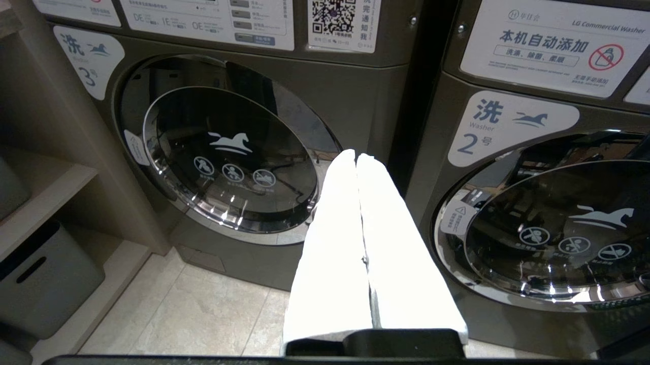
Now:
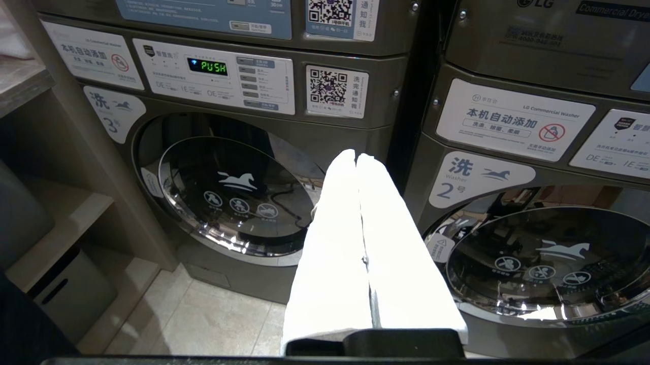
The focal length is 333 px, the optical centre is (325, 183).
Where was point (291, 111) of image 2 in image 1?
[290, 46]
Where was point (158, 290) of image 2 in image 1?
[148, 275]
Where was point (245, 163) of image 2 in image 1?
[239, 121]
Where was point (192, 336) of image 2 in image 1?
[184, 323]
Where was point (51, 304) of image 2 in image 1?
[26, 283]
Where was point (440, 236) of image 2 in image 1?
[459, 203]
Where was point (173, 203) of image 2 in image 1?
[160, 171]
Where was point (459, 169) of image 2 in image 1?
[486, 114]
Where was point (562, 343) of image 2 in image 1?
[589, 330]
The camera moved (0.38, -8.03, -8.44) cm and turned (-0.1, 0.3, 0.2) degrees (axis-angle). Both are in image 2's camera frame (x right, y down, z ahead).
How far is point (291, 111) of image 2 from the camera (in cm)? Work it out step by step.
Same point in image 1: (290, 46)
Lens distortion: small
With the camera's turn undone = (290, 46) rotated by (0.1, -0.3, -0.2) degrees = (288, 45)
Disparity in y = 45 - 111 = -66 px
Pixels from centre = 45 - 183 = -138 px
Depth = (focal length * move down - pixels from centre * move ahead) / disparity = (333 * (-8.03) - (-138) * (-8.44)) / (-66) = (-2673.99 - 1164.72) / (-66) = -3838.71 / (-66) = 58.2 cm
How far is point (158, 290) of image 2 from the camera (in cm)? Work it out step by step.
Same point in image 1: (148, 275)
Lens distortion: small
With the camera's turn undone = (148, 275) rotated by (0.1, -0.3, -0.2) degrees = (146, 275)
Disparity in y = 275 - 290 = -15 px
Pixels from centre = 275 - 183 = 92 px
Depth = (focal length * move down - pixels from centre * move ahead) / disparity = (333 * (-8.03) - 92 * (-8.44)) / (-15) = (-2673.99 - (-776.48)) / (-15) = -1897.51 / (-15) = 126.5 cm
